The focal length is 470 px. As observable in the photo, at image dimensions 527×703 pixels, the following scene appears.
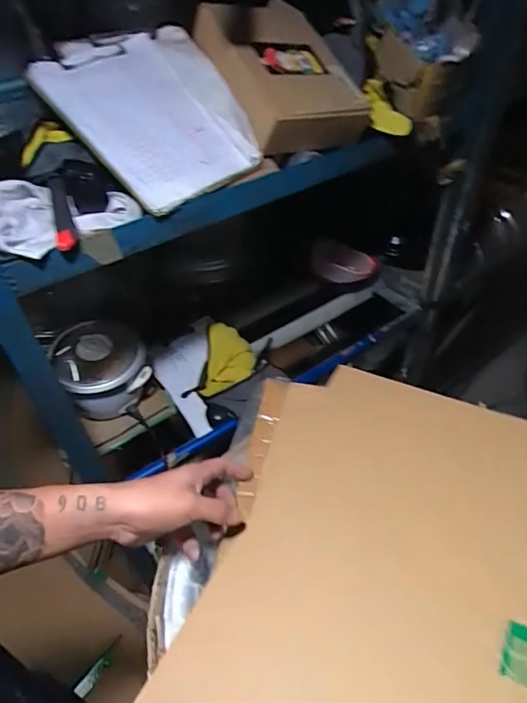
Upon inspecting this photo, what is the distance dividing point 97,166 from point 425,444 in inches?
23.87

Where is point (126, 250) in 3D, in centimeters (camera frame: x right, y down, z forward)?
(-19.6, -14.5, 66.9)

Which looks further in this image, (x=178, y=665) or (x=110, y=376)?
(x=110, y=376)

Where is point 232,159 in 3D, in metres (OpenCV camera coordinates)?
(-0.049, -0.306, 0.742)

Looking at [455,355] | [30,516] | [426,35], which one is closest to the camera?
[30,516]

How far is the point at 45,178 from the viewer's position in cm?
68.8

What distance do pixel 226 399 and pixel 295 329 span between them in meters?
0.355

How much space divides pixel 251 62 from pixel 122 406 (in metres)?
0.740

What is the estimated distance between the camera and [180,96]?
77.0 cm

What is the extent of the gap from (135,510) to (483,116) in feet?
3.566

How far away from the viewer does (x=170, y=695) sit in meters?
0.477

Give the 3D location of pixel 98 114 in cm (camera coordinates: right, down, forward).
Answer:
(-25.9, -37.2, 73.3)

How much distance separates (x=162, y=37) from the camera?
0.847m

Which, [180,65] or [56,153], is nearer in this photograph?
[56,153]

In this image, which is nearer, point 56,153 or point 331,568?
point 331,568

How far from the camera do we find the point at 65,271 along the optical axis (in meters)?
0.625

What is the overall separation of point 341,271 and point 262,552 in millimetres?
1047

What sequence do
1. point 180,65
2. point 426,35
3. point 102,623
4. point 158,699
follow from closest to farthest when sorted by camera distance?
point 158,699, point 180,65, point 426,35, point 102,623

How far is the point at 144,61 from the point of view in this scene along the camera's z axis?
77.0 centimetres

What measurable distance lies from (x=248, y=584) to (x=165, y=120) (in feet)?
2.213

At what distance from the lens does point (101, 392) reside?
0.992 m

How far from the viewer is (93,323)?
3.607 ft

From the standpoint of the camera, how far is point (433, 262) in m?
1.300
